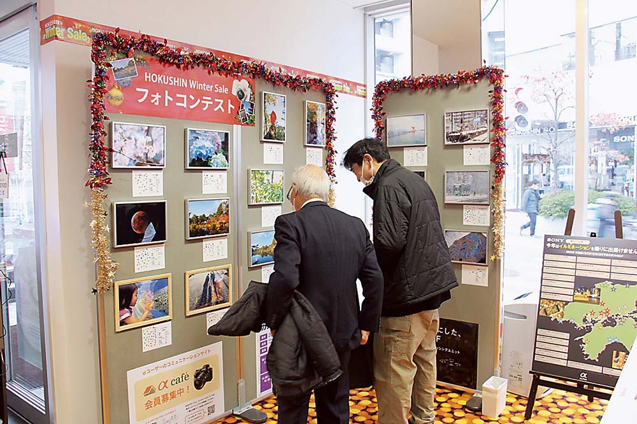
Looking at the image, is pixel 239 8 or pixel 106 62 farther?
pixel 239 8

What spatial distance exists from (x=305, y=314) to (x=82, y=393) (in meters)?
1.37

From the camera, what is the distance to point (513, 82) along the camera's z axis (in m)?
4.11

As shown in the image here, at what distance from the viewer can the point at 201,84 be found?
2.98 metres

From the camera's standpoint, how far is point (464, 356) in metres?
3.63

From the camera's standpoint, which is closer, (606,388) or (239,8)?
(606,388)

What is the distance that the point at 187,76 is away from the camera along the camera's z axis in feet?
9.50

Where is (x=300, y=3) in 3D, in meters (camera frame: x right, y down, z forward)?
(-0.14, -1.67, 4.16)

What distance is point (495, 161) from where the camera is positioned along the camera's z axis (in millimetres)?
3391

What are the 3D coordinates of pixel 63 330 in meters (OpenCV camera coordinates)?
(-1.30, 0.60, 2.66)

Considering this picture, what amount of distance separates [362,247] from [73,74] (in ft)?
5.60

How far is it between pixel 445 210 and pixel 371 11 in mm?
2214

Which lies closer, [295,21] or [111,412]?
[111,412]

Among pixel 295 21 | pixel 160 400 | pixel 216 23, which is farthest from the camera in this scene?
pixel 295 21

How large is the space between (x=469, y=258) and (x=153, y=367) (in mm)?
2139

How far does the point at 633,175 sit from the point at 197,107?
119 inches

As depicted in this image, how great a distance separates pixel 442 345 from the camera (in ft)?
12.2

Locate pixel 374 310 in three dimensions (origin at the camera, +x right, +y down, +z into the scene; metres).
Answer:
(0.27, 0.48, 2.51)

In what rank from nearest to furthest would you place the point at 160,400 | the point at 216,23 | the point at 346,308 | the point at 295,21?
the point at 346,308 → the point at 160,400 → the point at 216,23 → the point at 295,21

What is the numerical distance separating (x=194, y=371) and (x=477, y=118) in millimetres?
2404

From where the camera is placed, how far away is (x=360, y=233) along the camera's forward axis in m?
2.46

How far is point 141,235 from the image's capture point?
2723 millimetres

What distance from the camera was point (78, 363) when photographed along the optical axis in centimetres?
272
